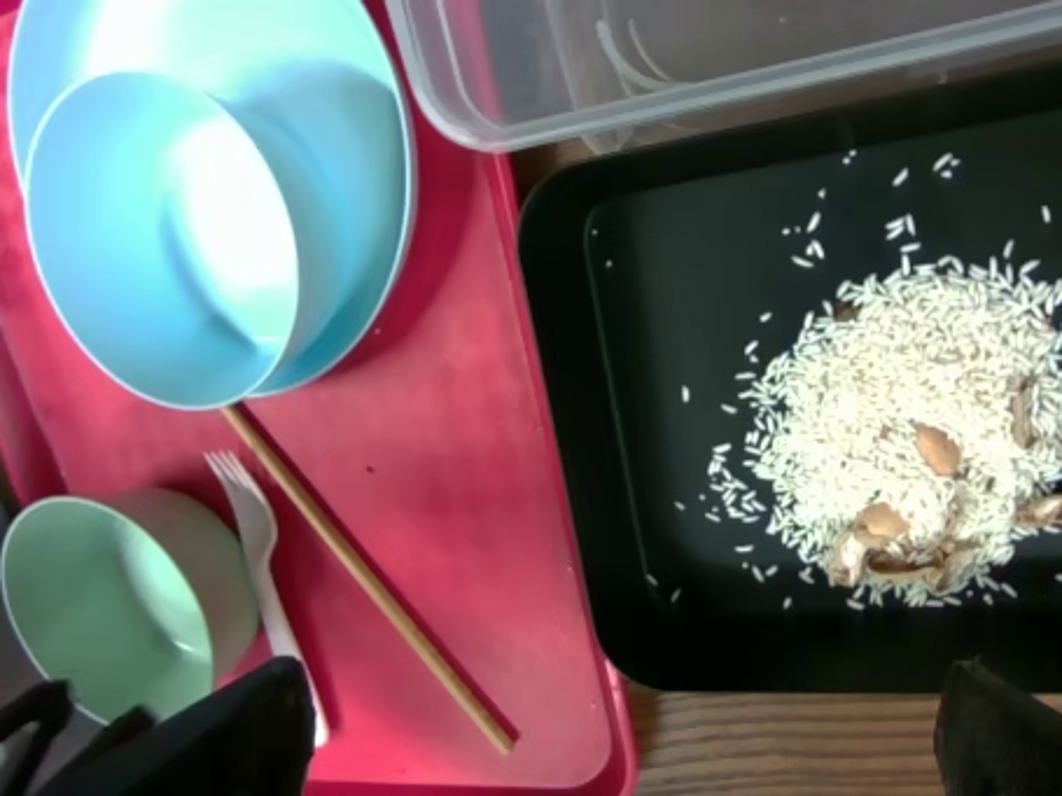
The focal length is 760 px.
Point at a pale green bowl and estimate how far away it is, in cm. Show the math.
Position in the image: (129, 603)
Edge pixels: (9, 616), (251, 594)
Apparent span = √((251 − 9)² + (616 − 594)²) = 243 px
Actual span ≈ 11.7 cm
Distance from the camera = focal length × actual span / apparent span = 760 × 11.7 / 243 = 36.6 cm
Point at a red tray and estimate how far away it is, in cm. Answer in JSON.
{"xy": [414, 435], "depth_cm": 31.8}
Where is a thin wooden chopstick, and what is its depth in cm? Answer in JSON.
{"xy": [353, 561], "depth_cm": 34.2}
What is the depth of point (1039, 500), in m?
0.26
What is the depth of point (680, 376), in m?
0.28
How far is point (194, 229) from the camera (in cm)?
31.3
